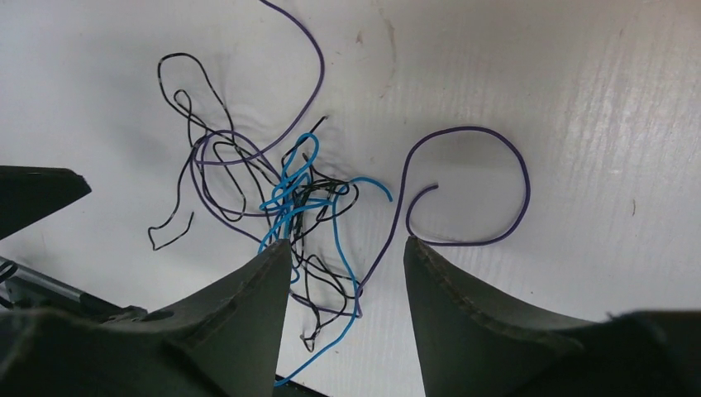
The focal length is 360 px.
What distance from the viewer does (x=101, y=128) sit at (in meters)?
0.277

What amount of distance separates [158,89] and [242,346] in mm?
219

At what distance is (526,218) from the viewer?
16.5 centimetres

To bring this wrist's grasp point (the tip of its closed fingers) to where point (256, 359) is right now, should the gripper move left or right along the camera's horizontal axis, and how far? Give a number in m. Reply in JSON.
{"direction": "left", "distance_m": 0.022}

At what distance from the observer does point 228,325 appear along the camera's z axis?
0.071 meters

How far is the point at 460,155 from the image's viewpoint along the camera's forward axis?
0.559ft

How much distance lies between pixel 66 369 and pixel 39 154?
38.9 centimetres

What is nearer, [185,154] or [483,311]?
[483,311]

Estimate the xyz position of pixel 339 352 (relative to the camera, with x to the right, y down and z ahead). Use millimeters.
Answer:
(-5, 104, 237)

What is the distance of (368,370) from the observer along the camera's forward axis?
230 millimetres

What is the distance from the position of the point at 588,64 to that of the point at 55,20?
34.4 cm

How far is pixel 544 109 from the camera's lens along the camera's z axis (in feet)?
0.496

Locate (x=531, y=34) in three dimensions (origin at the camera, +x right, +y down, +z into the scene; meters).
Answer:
(0.077, -0.068, 0.146)

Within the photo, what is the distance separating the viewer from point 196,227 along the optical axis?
263 mm

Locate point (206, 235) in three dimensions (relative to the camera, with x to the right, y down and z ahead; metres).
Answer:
(-0.103, 0.027, 0.260)

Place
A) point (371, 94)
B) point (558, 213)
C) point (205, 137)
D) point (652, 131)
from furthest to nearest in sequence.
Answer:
point (205, 137)
point (371, 94)
point (558, 213)
point (652, 131)

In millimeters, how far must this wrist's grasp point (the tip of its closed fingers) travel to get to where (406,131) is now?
67

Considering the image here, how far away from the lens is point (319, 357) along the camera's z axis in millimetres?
246

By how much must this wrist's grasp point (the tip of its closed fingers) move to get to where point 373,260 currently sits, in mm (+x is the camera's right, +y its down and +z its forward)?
(17, 18, 57)

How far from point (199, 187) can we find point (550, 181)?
216 mm

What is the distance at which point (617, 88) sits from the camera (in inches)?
5.46

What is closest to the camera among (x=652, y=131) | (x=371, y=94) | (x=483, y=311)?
(x=483, y=311)

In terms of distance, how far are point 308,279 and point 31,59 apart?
288 millimetres

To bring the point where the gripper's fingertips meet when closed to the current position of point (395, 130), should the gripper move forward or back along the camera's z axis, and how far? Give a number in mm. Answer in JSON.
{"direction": "forward", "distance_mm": 31}

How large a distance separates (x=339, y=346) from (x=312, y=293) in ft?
0.132

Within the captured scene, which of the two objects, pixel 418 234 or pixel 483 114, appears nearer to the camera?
pixel 483 114

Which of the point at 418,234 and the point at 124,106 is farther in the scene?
the point at 124,106
